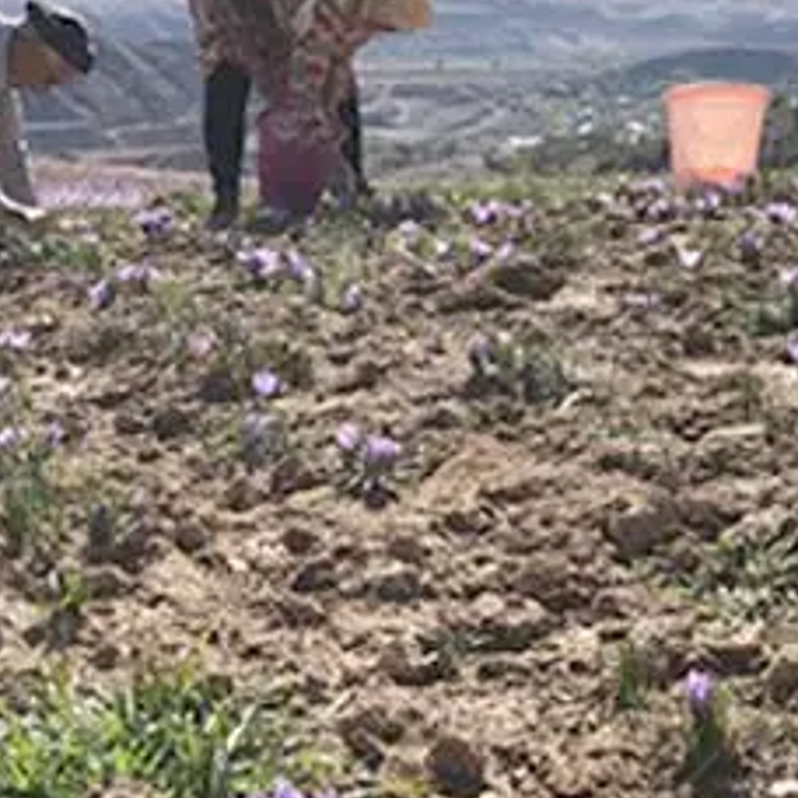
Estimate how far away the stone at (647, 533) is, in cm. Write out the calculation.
Endpoints: (605, 536), (681, 519)
Real span ≈ 13.9 cm
Apparent span = sqrt((681 - 605)^2 + (536 - 519)^2) = 78 px
Focal length ≈ 1890 px
Depth = focal length * real span / apparent span = 1890 * 13.9 / 78 = 336.8 cm
